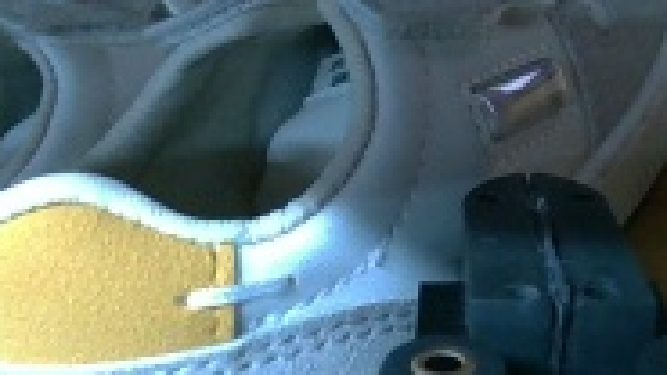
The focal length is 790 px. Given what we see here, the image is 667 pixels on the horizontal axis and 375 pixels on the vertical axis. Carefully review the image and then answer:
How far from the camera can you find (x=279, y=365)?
0.10 m

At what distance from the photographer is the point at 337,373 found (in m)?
0.10

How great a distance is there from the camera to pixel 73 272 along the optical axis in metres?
0.11

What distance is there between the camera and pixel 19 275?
4.25 inches
